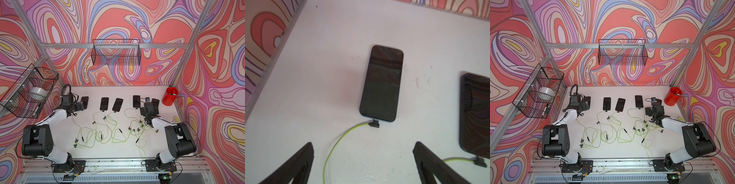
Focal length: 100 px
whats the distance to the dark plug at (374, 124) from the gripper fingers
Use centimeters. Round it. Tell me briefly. 10cm in a straight line.
